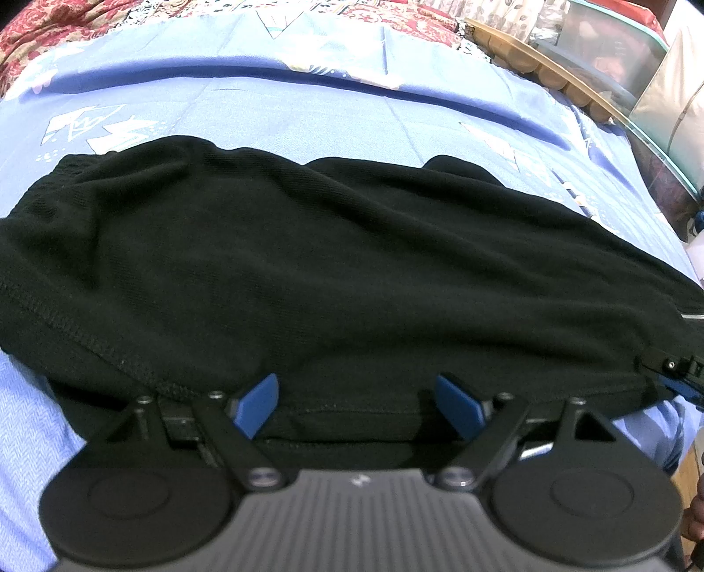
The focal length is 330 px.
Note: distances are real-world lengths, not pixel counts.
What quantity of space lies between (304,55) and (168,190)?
37.3 cm

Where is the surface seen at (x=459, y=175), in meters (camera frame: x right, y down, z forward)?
(0.082, -0.104, 0.248)

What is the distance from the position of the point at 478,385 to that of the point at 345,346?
7.5 centimetres

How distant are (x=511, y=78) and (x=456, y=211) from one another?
551 mm

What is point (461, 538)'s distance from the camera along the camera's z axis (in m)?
0.042

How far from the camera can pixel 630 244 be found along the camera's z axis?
29.8 centimetres

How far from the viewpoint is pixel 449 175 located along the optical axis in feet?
0.786

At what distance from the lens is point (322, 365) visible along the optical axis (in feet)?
0.505

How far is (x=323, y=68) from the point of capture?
397 mm

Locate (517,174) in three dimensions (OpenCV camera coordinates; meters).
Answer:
(0.208, -0.167, 0.375)

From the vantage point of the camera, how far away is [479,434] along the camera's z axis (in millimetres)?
75

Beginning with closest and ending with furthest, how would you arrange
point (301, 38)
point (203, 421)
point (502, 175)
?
point (203, 421)
point (502, 175)
point (301, 38)

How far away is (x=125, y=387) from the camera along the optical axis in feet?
0.336

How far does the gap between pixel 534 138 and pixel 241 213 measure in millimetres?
592

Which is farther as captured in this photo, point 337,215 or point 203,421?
point 337,215

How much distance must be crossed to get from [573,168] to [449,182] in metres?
0.442

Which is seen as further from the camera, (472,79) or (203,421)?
(472,79)

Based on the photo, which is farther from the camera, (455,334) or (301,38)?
(301,38)

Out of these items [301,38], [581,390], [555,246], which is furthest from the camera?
[301,38]

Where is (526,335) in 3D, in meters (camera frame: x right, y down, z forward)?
(0.106, 0.022, 0.188)

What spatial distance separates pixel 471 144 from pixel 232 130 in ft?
0.995

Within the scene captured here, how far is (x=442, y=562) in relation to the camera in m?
0.037

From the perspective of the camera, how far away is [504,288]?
21.6 cm
